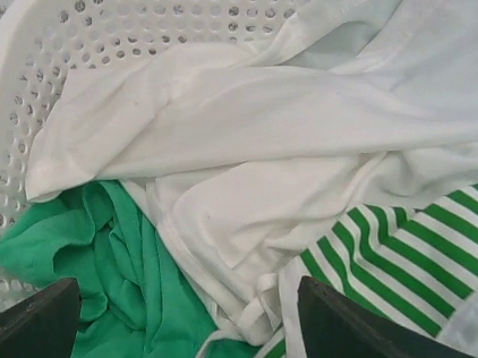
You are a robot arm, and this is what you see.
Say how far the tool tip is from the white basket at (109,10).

~20.0 centimetres

